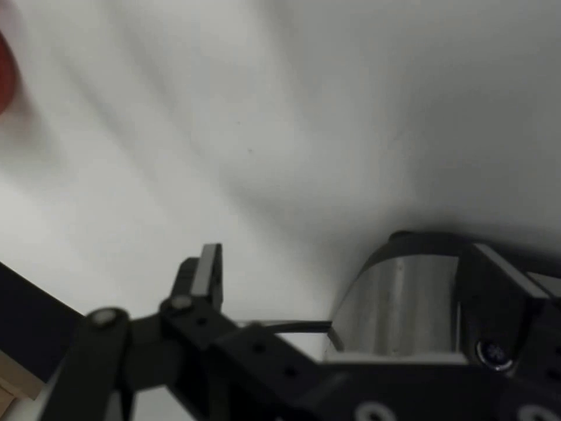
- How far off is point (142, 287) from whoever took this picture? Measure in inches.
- Depth: 12.7 in.
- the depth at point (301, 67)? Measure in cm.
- Point (301, 67) sits about 15.5 cm away.
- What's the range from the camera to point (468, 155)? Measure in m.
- It's roughly 0.159 m from the lens.
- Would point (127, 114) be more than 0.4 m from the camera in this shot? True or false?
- False
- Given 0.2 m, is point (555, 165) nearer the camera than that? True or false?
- True
